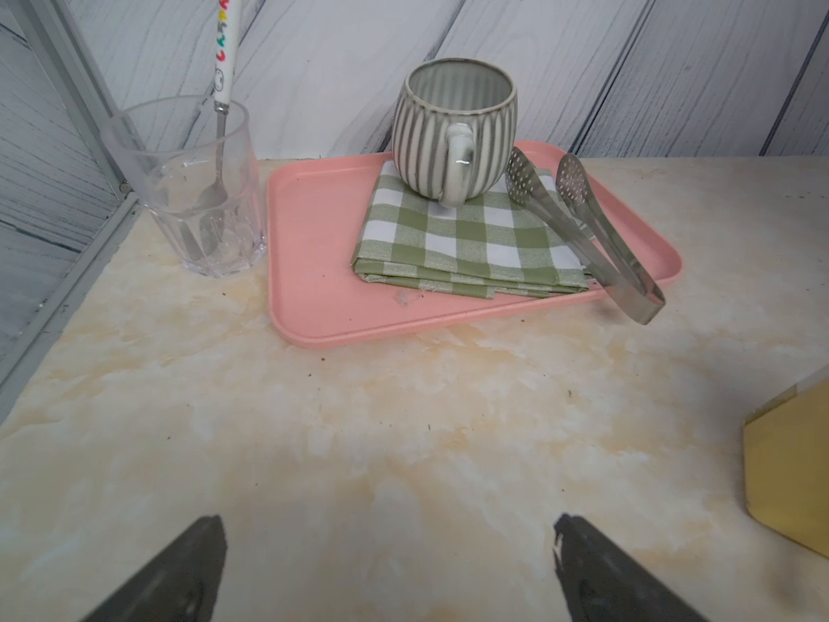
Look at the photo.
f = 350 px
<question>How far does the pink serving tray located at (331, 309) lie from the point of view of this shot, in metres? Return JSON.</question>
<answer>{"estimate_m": 0.235}</answer>
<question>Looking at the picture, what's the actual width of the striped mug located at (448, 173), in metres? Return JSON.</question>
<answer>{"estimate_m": 0.091}</answer>
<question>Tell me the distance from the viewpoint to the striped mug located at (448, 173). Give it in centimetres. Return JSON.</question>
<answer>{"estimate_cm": 24.5}</answer>
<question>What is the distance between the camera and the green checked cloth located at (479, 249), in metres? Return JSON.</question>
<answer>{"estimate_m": 0.263}</answer>
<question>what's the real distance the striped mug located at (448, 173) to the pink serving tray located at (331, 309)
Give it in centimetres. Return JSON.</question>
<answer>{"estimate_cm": 12.2}</answer>
